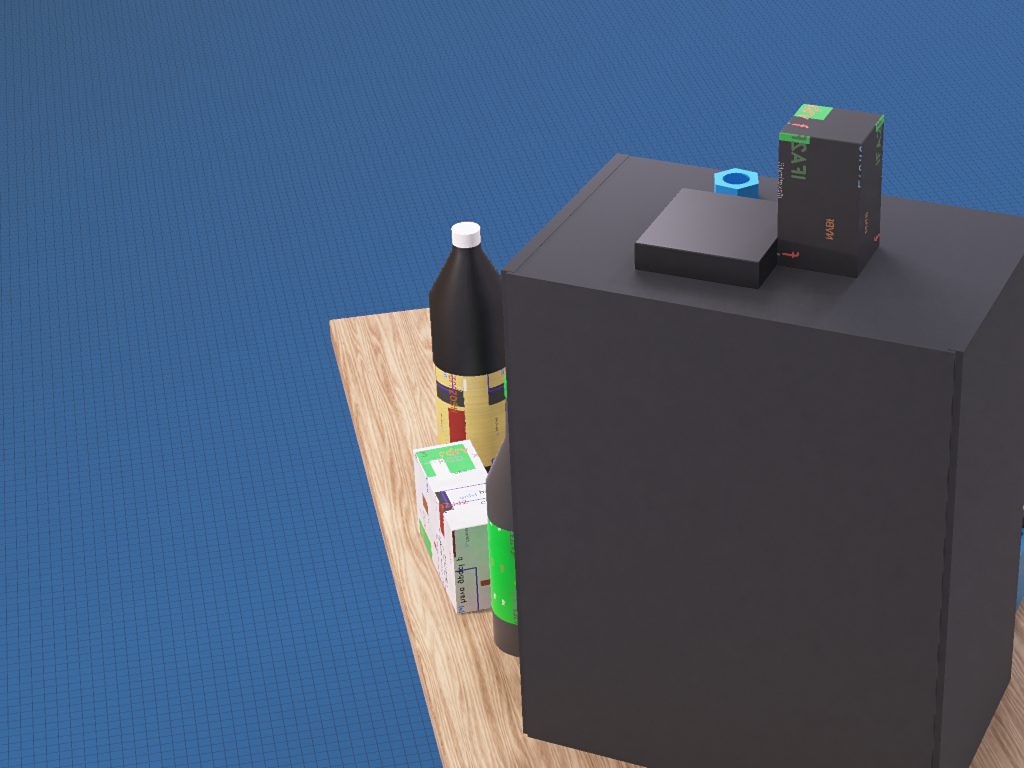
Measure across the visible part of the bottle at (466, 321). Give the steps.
Real size ~ 25.0 cm
Opposite edges: (462, 222), (472, 444)
Size in the image = sqrt((472 - 462)**2 + (444 - 222)**2) = 222 px
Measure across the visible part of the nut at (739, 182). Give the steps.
Real size ~ 4.0 cm
Opposite edges: (714, 178), (758, 185)
Size in the image = sqrt((758 - 714)**2 + (185 - 178)**2) = 45 px
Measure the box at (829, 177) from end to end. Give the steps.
Real size ~ 13.8 cm
Opposite edges: (826, 272), (832, 108)
Size in the image = sqrt((832 - 826)**2 + (272 - 108)**2) = 164 px
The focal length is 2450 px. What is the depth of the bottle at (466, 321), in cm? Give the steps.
Depth = focal length * real size / size in the image = 2450 * 25.0 / 222 = 275.9 cm
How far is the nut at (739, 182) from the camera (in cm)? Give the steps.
Depth = focal length * real size / size in the image = 2450 * 4.0 / 45 = 217.8 cm
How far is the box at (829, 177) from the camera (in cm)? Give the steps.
Depth = focal length * real size / size in the image = 2450 * 13.8 / 164 = 206.2 cm
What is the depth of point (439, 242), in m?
5.200
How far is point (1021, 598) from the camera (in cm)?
248.3
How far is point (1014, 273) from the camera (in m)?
2.071
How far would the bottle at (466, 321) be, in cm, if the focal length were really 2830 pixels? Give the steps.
Depth = focal length * real size / size in the image = 2830 * 25.0 / 222 = 318.7 cm
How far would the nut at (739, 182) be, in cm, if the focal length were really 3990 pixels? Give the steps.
Depth = focal length * real size / size in the image = 3990 * 4.0 / 45 = 354.7 cm
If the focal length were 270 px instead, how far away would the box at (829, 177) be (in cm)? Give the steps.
Depth = focal length * real size / size in the image = 270 * 13.8 / 164 = 22.7 cm
